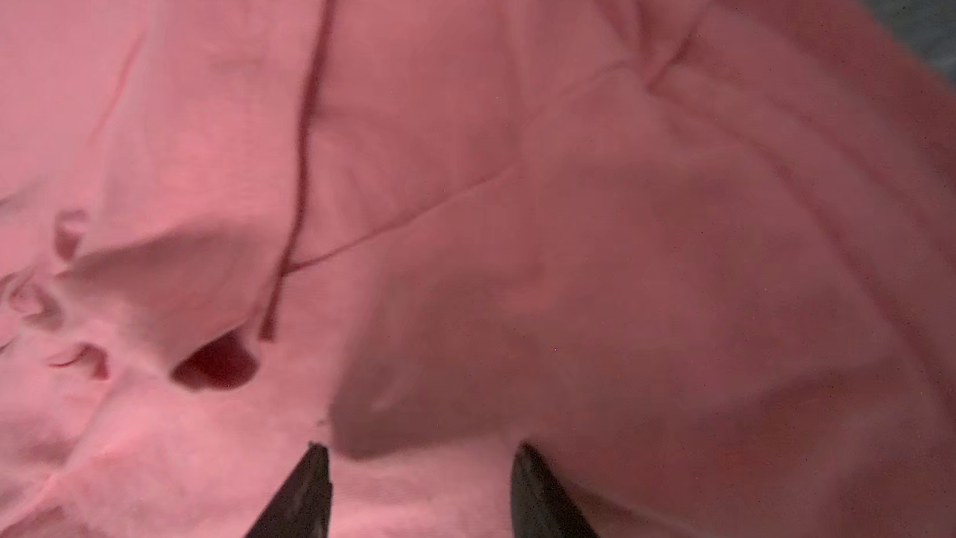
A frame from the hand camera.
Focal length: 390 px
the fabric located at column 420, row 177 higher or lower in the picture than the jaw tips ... higher
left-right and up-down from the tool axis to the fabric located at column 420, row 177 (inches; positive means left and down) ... [+0, -2]
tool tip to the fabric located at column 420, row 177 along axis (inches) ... 1
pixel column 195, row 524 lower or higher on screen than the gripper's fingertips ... lower
